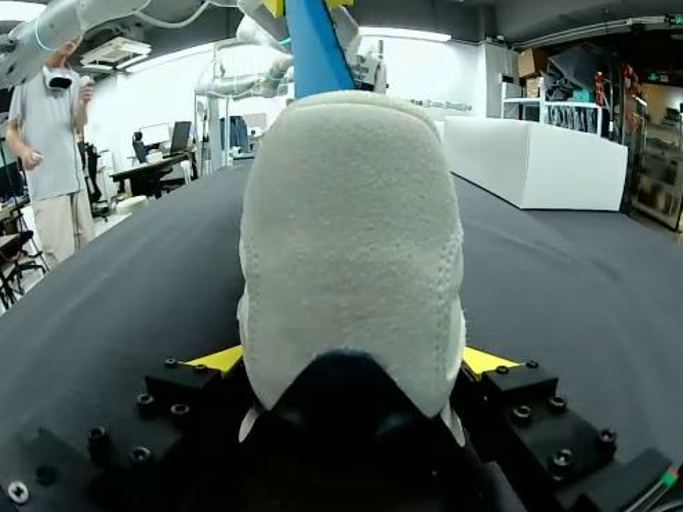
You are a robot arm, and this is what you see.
Prompt: Find the distance between the spot at pixel (542,115) and the camera. I need it in centimetres. Just the number.
Response: 286

Prompt: Which of the spot at pixel (384,359) or the spot at pixel (407,94) is the shorter distance from the camera?
Response: spot at pixel (384,359)

Prompt: In this picture, how far from the camera is the spot at pixel (578,102), in centimetres? Just the number.
Response: 209

Prompt: The spot at pixel (152,36) — depth, in centimetres? Just the number.
Response: 307

Prompt: Determine the distance from the spot at pixel (578,102) to the spot at pixel (542,115). I need it in centimetres. Just the number.
Response: 78

Prompt: What's the 3D distance the spot at pixel (407,94) to the spot at pixel (456,250), in centimetres? Just the number.
Response: 477

Prompt: What distance separates the spot at pixel (440,254) from the camera, in centimetres? Just the number.
Response: 6

